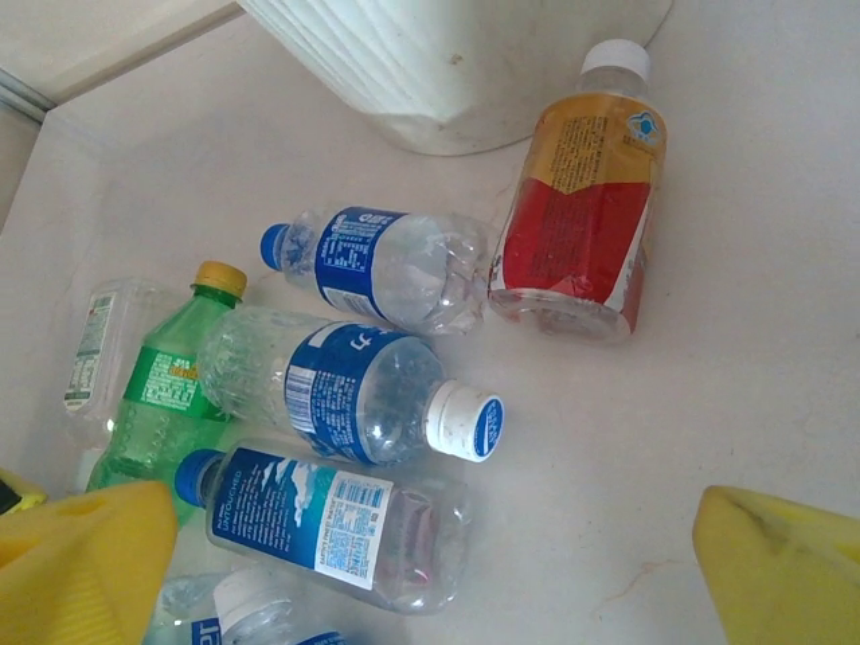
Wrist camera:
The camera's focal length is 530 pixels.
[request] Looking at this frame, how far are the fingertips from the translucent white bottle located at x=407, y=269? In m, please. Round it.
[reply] 0.15 metres
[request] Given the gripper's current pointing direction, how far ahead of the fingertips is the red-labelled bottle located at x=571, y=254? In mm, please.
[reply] 118 millimetres
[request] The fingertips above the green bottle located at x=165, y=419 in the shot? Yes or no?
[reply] No
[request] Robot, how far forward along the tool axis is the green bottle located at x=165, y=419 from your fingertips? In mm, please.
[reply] 162 millimetres
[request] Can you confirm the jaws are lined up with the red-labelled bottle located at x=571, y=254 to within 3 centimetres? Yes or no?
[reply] No
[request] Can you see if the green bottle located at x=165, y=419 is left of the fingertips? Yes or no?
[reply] Yes
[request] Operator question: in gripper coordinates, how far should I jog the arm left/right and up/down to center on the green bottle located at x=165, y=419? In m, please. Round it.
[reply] Left: 0.15 metres; down: 0.10 metres
